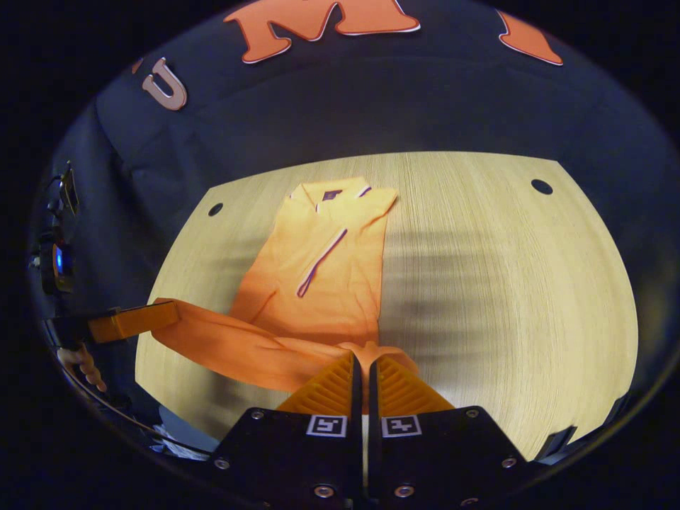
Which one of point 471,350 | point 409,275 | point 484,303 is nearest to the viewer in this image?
point 471,350

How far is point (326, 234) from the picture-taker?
1.260ft

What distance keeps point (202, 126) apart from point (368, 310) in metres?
0.671

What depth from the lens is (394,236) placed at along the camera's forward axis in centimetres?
36.3

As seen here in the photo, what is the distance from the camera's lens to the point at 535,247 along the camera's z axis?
0.268 metres

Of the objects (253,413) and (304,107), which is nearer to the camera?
(253,413)

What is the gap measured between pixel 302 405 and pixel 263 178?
68.3 cm

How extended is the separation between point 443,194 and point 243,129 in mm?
524

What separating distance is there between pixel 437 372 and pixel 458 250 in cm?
20.4

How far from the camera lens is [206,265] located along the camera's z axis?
17.82 inches

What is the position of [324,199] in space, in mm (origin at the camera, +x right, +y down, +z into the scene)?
(-35, -134, 471)

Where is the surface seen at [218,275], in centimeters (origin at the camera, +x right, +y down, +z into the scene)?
(-25.2, 4.5, 42.0)

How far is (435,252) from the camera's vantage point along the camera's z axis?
1.059ft

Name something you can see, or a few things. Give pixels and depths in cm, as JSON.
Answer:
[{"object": "table", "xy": [508, 283], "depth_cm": 25.4}]

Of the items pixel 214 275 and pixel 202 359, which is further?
pixel 214 275

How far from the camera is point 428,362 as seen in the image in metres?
0.233

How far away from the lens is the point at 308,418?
0.214ft

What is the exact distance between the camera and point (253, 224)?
49.0 centimetres
